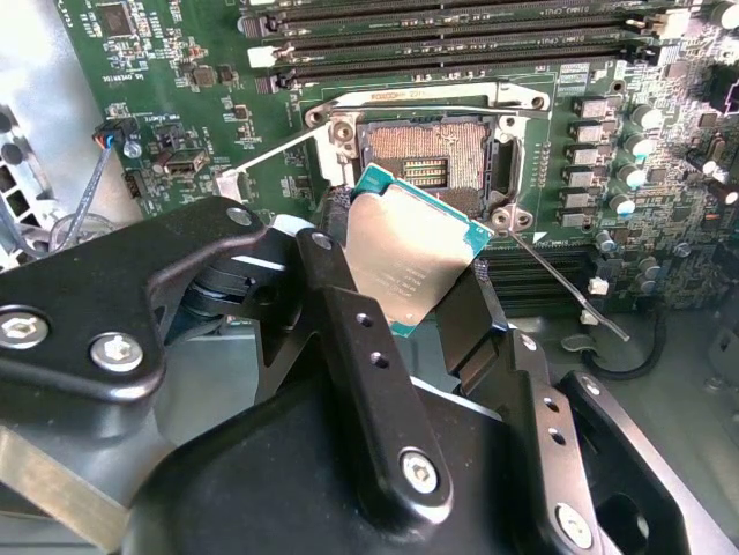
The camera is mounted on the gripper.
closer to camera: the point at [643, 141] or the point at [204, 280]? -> The point at [204, 280]
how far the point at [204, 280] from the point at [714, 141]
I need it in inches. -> 8.6 inches
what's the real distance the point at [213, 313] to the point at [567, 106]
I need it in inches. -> 6.6 inches
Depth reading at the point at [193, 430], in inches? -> 8.6 inches
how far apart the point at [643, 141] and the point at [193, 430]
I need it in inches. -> 9.4 inches
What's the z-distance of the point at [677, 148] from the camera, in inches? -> 7.9 inches
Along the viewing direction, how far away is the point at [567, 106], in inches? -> 7.5 inches
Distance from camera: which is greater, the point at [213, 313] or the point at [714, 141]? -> The point at [714, 141]
